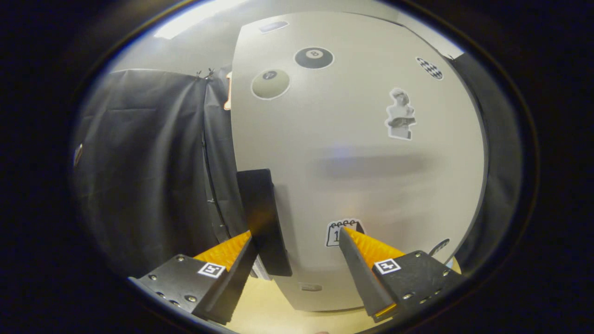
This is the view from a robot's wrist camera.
**Range to the grey cabinet door seen at column 362, row 185? Report lengths in millimetres. Just the number.**
137

**From where this photo was taken, how far away is pixel column 321, row 172? Report lengths in millimetres. Just the number.**
142

**I'd like to know the distance between pixel column 366, row 111 and pixel column 324, row 207. Report lengths in millimetres. Just the number.**
117

**Which is the far one, pixel column 177, row 223 or pixel column 362, row 124?**
pixel column 177, row 223

**Along the viewing direction, how far away is pixel column 324, row 207? Report lengths in millimetres. Just the number.**
145

